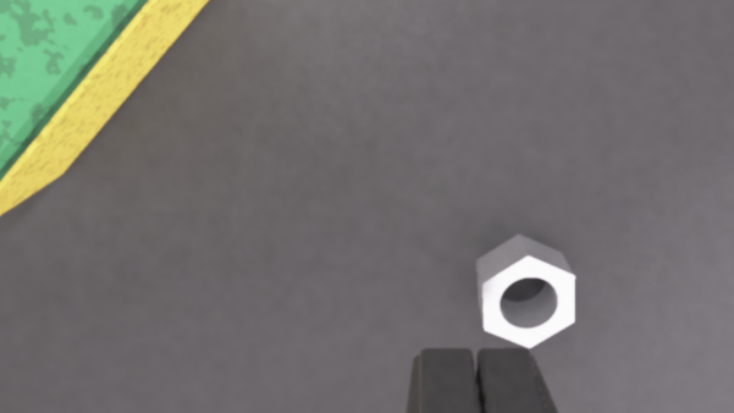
<question>What's the horizontal offset of the nut from the tool tip in this view in inches?</question>
<answer>0.6 in to the right</answer>
<question>How far is the spot at pixel x=225, y=246 from where the fingertips are in inches?</question>
<answer>2.4 in</answer>
<question>remaining TCP advance to the nut in inches?</question>
<answer>1.1 in</answer>
<question>How far must the jaws travel forward to reach the level of the spot at pixel x=650, y=22 in inches?</question>
<answer>1.2 in</answer>
